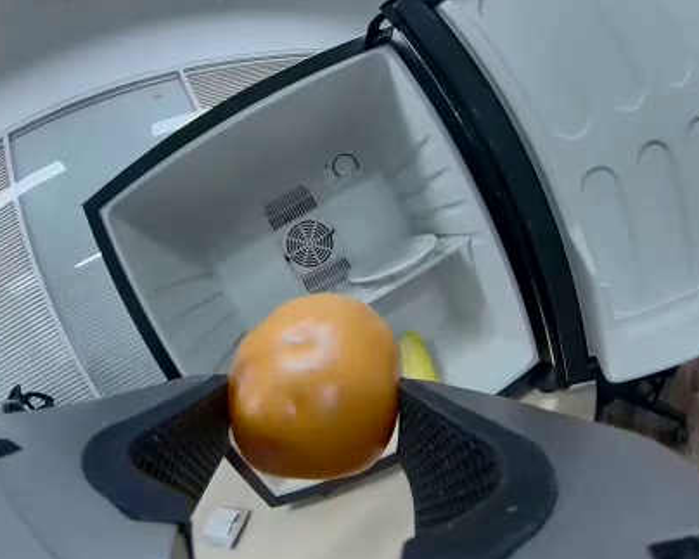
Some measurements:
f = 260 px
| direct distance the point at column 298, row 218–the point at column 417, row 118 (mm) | 253 |
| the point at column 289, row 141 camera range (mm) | 324 |
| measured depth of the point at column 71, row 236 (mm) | 809 |
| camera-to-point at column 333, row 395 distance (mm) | 78 |
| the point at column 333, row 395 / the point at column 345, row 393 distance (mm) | 4 |
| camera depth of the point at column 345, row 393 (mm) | 79 |
